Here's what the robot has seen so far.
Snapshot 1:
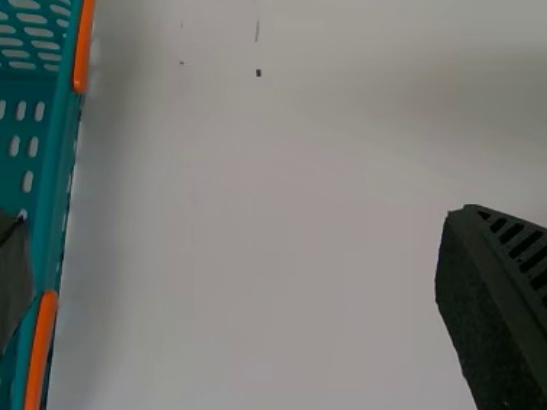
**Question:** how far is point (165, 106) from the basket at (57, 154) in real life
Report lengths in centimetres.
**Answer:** 10.3

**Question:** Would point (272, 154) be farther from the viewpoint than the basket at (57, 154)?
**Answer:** Yes.

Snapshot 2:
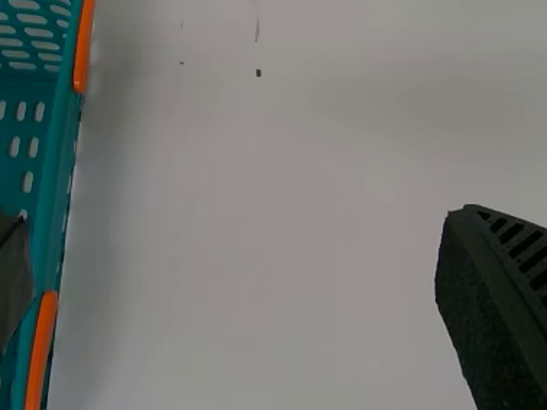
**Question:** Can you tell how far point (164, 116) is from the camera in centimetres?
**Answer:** 41.0

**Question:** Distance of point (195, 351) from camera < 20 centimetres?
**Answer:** No.

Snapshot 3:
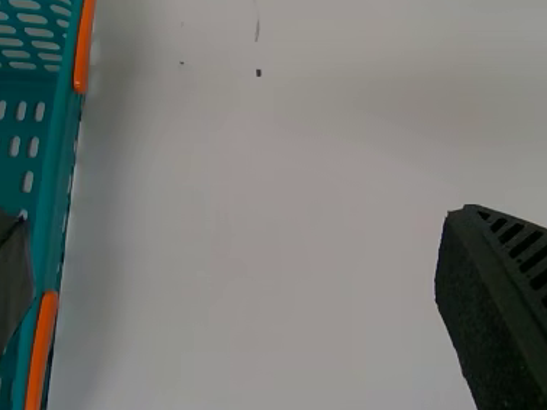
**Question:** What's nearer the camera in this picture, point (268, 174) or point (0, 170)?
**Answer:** point (268, 174)

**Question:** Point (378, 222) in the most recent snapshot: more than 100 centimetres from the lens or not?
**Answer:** No.

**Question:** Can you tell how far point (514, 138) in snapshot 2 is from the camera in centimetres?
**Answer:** 41.9

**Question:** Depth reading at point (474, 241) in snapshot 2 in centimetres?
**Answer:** 10.0

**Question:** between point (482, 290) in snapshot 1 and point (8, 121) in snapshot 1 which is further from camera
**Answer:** point (8, 121) in snapshot 1

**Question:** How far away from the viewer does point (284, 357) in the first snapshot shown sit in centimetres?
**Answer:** 37.3

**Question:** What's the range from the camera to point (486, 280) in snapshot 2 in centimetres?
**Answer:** 9.1

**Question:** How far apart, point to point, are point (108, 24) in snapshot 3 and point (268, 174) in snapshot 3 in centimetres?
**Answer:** 17.3

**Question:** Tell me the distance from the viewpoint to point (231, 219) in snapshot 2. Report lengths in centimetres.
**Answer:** 39.4

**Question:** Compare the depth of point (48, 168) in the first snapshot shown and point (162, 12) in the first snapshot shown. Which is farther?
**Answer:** point (162, 12) in the first snapshot shown

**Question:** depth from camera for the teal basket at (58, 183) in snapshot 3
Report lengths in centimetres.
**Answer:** 33.1

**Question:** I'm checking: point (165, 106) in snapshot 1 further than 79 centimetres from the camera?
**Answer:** No.

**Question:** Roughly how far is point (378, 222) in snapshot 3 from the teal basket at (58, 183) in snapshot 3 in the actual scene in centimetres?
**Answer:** 21.2

